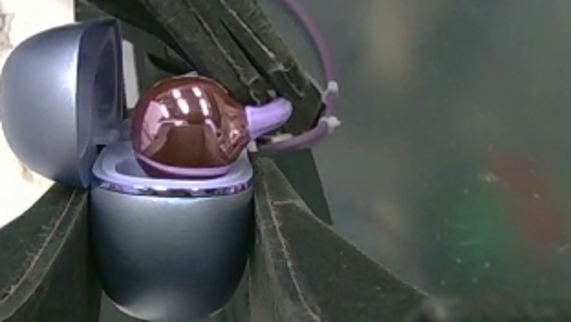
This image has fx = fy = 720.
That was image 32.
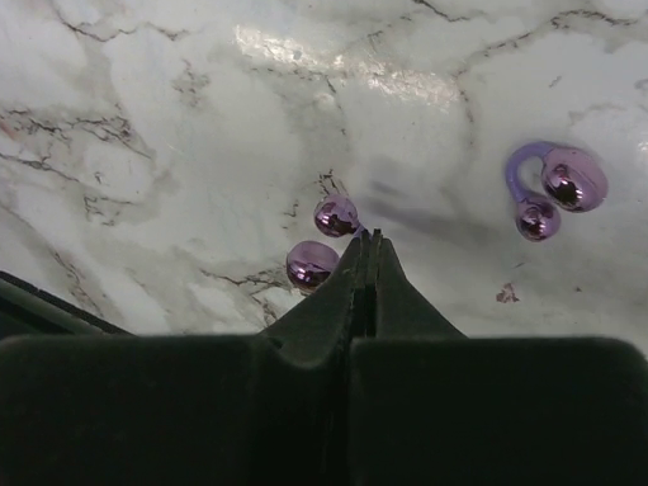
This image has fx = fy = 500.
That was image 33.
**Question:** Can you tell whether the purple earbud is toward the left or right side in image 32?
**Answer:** Left.

